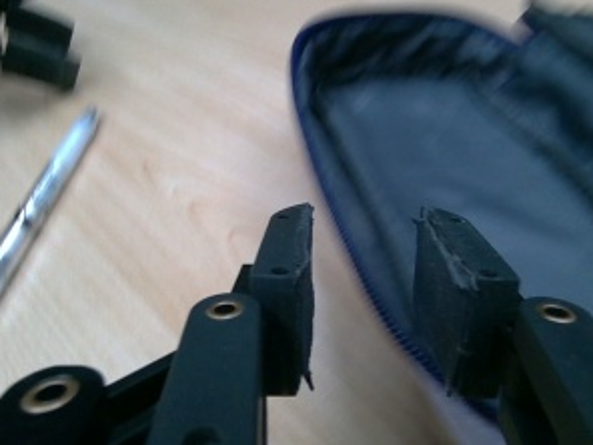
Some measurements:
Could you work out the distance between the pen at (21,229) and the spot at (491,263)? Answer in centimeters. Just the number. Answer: 21.7
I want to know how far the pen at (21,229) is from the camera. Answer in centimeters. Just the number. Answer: 21.6
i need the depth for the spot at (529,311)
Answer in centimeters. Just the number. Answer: 6.6
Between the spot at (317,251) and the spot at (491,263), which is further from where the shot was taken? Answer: spot at (317,251)
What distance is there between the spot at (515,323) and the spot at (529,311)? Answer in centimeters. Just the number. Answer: 0.3
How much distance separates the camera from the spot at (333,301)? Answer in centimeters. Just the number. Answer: 16.8
